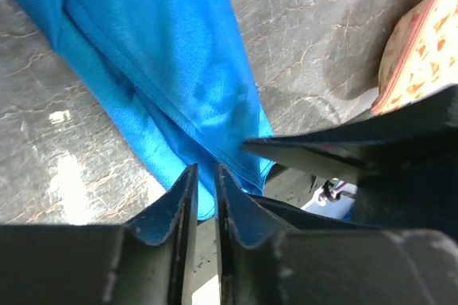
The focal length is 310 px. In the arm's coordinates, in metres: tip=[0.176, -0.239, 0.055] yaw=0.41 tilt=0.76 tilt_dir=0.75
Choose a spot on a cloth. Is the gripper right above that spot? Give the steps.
Cloth: at (137, 14)
Where the gripper would land: (155, 133)
Error right in the image ≈ -0.001 m
Error up in the image ≈ 0.065 m
Image right, in the arm's axes = (cos(yaw), sin(yaw)) = (cos(0.41), sin(0.41)) = (0.917, 0.399)
Image up, in the arm's axes = (-sin(yaw), cos(yaw)) = (-0.399, 0.917)
Move = error right * image right + error up * image up = -0.001 * (0.917, 0.399) + 0.065 * (-0.399, 0.917) = (-0.027, 0.059) m
Goal = tip + move = (0.176, -0.239) + (-0.027, 0.059) = (0.149, -0.180) m
Distance to move = sqrt((-0.027)^2 + 0.059^2) = 0.065 m
Lined up (within 0.02 m)? 0.065 >= 0.02, so no
